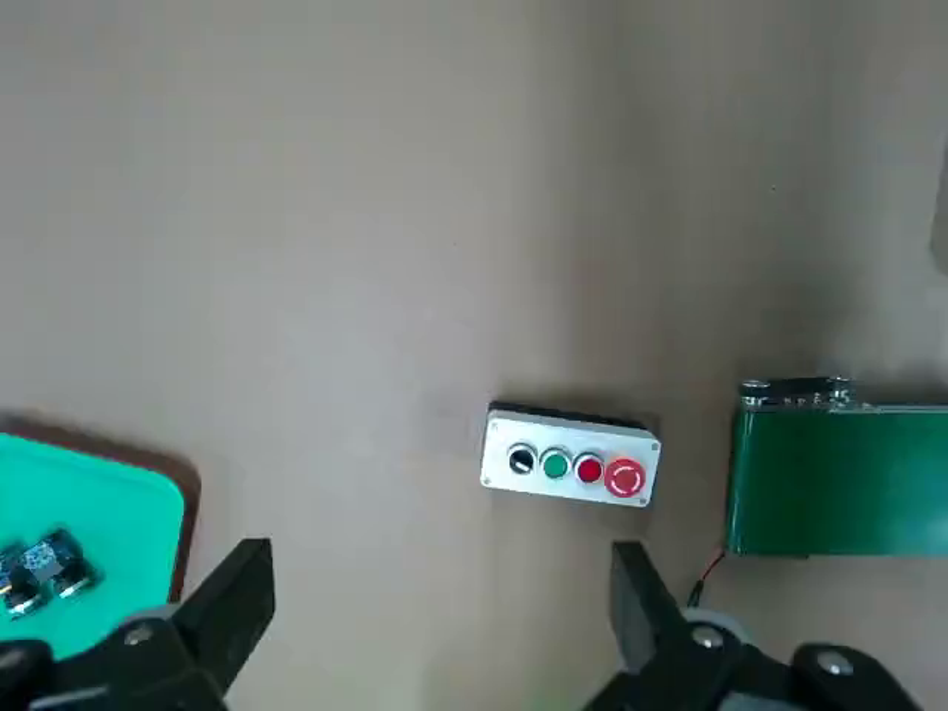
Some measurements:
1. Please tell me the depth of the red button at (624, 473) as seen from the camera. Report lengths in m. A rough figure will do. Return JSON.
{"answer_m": 0.55}
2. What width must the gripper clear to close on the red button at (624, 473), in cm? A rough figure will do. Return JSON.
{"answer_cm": 4}
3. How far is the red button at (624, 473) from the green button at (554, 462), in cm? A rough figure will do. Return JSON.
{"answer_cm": 7}
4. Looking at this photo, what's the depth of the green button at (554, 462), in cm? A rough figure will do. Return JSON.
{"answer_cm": 55}
